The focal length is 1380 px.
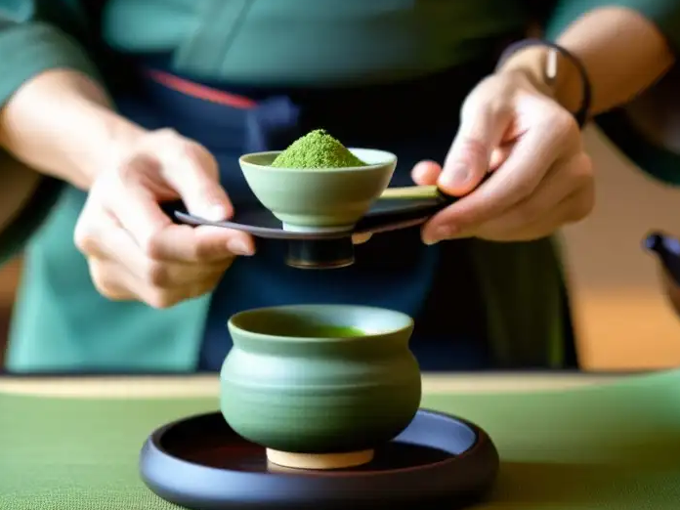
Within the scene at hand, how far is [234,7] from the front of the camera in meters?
1.34

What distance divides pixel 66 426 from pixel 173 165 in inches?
9.7

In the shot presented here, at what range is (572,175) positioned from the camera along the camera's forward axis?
122 cm

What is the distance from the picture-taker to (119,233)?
114 centimetres

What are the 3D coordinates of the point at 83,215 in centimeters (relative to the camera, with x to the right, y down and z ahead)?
(-22, -3, 118)

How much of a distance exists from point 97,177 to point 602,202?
106 inches

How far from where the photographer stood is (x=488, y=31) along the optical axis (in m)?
1.42

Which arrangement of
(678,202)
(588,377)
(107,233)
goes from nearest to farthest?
(107,233)
(588,377)
(678,202)

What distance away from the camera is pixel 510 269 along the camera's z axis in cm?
152

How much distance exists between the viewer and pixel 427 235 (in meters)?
1.09

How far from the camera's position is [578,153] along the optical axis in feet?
4.03

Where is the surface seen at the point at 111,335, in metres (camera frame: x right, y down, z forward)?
(-0.25, 0.09, 1.52)

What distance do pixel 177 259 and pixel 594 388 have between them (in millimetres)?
438

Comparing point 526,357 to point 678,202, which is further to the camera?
point 678,202

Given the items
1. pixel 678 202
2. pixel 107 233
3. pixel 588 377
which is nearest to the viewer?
pixel 107 233

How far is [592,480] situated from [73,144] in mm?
564

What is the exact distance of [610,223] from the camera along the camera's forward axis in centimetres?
377

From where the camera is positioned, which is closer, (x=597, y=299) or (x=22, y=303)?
(x=22, y=303)

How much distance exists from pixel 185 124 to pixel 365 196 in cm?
49

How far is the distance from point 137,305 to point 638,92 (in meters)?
0.58

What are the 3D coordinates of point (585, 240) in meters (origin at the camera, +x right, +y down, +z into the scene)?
(0.67, -0.04, 3.80)

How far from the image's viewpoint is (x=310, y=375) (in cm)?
95

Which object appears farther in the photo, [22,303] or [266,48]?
[22,303]
